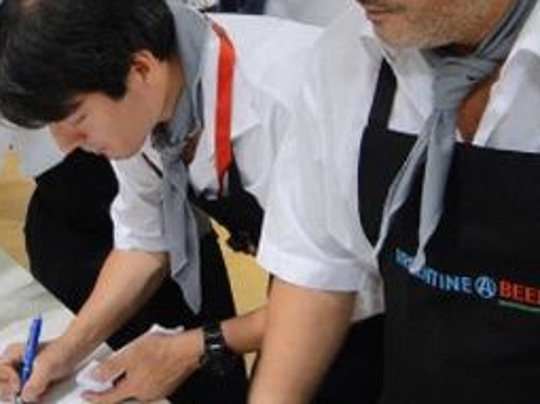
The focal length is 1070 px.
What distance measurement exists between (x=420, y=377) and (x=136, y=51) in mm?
615

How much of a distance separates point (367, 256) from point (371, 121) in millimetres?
197

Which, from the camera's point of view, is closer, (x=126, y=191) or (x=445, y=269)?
(x=445, y=269)

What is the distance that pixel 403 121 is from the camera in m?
1.38

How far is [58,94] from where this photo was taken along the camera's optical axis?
1516mm

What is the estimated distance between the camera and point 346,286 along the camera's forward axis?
1505 millimetres

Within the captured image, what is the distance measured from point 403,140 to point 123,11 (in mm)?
471

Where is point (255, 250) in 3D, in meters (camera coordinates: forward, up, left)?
(1.81, -0.08, 0.03)

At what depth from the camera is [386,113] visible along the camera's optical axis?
4.57ft

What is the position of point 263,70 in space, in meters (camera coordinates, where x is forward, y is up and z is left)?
(1.68, 0.21, 0.01)

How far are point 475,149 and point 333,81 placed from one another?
0.26 meters

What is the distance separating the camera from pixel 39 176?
2170mm

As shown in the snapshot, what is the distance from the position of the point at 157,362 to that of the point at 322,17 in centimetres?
170

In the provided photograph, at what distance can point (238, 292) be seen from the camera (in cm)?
446

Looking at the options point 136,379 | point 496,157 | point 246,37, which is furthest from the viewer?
point 246,37

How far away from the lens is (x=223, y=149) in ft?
5.48

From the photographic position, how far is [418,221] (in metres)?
1.34

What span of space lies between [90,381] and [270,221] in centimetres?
36

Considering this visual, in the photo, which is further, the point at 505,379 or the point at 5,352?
the point at 5,352

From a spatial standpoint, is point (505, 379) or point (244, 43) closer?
point (505, 379)

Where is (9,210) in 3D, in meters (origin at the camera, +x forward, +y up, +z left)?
(5.80, -0.05, 1.41)

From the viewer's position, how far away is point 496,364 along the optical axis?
4.27ft

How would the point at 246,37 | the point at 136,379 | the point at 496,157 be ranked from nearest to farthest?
1. the point at 496,157
2. the point at 136,379
3. the point at 246,37
